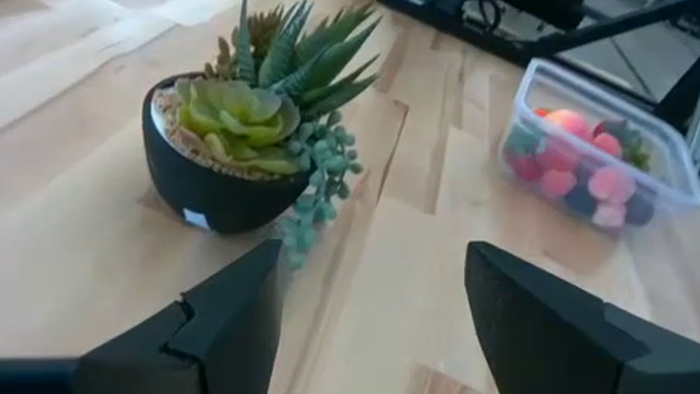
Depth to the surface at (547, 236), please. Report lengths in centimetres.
39.0 centimetres
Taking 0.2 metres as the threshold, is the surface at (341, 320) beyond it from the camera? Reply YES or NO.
YES
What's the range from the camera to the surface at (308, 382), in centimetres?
23.2 centimetres
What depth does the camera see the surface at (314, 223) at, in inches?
11.1 inches
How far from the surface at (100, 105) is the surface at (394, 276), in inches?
8.9 inches
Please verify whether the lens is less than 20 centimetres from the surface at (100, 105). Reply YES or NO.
NO
